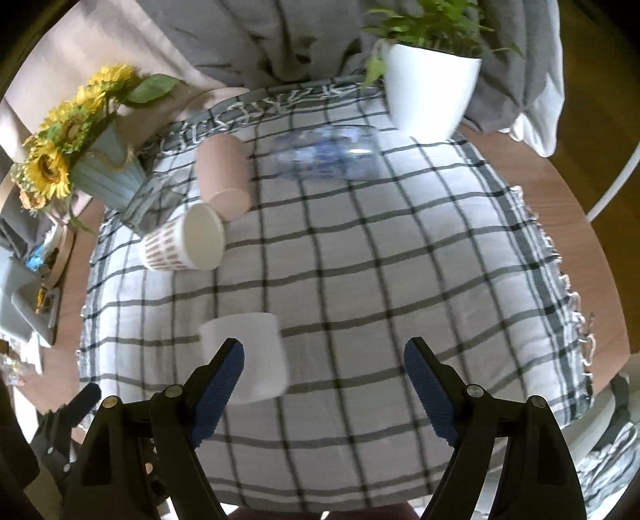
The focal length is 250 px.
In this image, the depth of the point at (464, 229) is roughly 24.1cm.
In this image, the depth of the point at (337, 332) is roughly 21.9cm.
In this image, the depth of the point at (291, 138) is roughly 24.8cm.
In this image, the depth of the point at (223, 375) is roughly 8.6cm.
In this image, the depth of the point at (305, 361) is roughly 21.1cm.
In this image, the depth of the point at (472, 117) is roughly 31.1cm.
